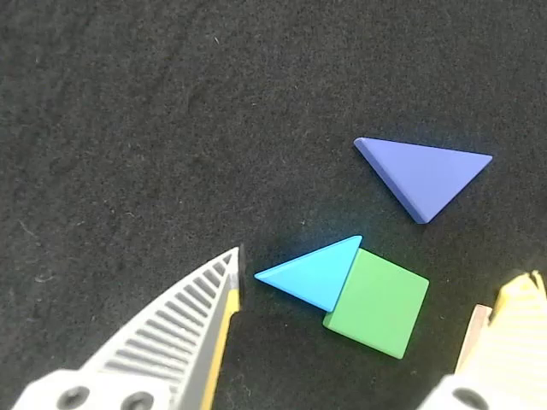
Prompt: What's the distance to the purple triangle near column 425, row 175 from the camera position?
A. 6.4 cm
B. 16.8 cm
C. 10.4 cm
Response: B

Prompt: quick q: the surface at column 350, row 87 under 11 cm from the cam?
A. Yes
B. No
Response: B

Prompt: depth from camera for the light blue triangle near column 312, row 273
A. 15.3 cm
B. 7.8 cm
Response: A

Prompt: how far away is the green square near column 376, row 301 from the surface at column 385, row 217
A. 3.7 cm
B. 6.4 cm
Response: A

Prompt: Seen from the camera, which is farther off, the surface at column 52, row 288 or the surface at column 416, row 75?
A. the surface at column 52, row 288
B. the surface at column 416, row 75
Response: B

